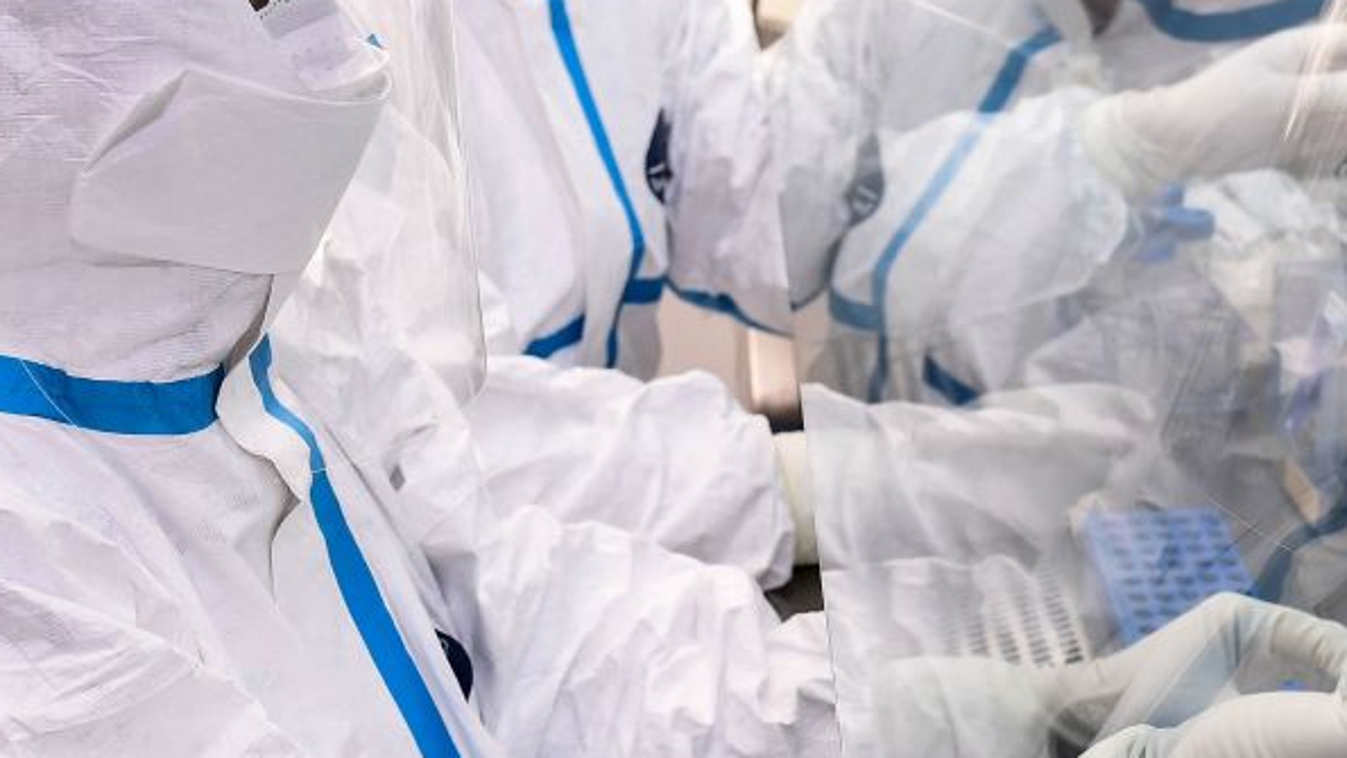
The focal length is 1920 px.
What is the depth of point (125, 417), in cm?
76.0
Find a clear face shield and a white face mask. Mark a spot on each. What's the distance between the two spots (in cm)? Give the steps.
Clear face shield: at (299, 1), depth: about 76.3 cm
White face mask: at (241, 143), depth: about 72.3 cm
Offset across the image: about 6.1 cm
Depth offset = 76.3 - 72.3 = 4.0 cm
Distance = sqrt(offset across the image^2 + depth offset^2) = sqrt(6.1^2 + 4.0^2) = 7.3 cm
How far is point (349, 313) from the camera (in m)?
0.97
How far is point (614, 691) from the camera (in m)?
0.96
